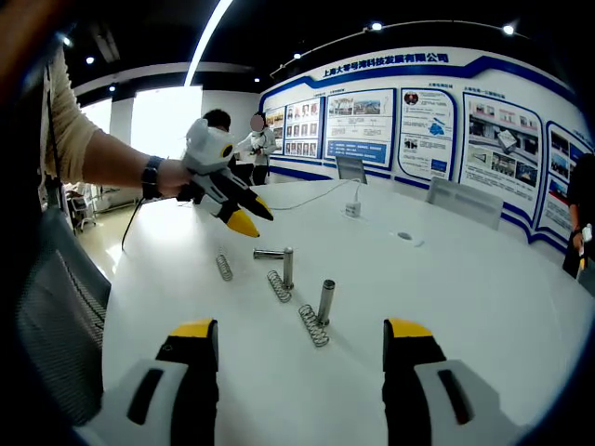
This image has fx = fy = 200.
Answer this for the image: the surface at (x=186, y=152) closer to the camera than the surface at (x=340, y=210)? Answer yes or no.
yes

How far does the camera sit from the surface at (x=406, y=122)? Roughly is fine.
6 feet

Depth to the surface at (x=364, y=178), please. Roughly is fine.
7 feet

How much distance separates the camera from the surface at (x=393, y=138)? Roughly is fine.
6 feet

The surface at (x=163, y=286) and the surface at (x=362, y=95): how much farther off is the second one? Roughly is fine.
6 feet

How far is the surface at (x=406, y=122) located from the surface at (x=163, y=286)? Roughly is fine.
8 feet

